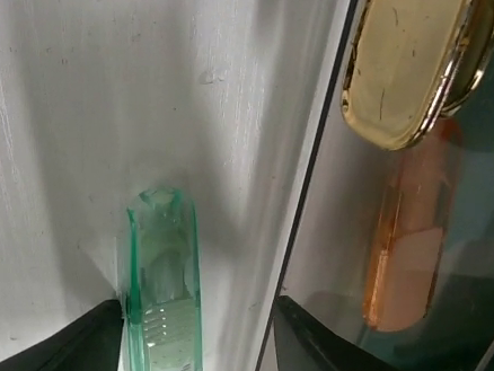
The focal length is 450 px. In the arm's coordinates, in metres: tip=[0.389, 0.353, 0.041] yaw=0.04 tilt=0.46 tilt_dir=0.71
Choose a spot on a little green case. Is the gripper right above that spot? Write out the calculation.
Little green case: at (162, 314)
Spot straight below the gripper: (197, 306)
Error right in the picture ≈ -0.013 m
Error up in the picture ≈ 0.004 m
Picture right, in the arm's axes = (cos(yaw), sin(yaw)) = (cos(0.04), sin(0.04)) = (0.999, 0.040)
Picture up, in the arm's axes = (-sin(yaw), cos(yaw)) = (-0.040, 0.999)
Move = error right · picture right + error up · picture up = -0.013 · (0.999, 0.040) + 0.004 · (-0.040, 0.999) = (-0.013, 0.003) m
Goal = tip + move = (0.389, 0.353) + (-0.013, 0.003) = (0.376, 0.356) m
Distance to move = √((-0.013)² + 0.003²) = 0.013 m
Lined up (within 0.02 m)? 0.013 < 0.02, so yes
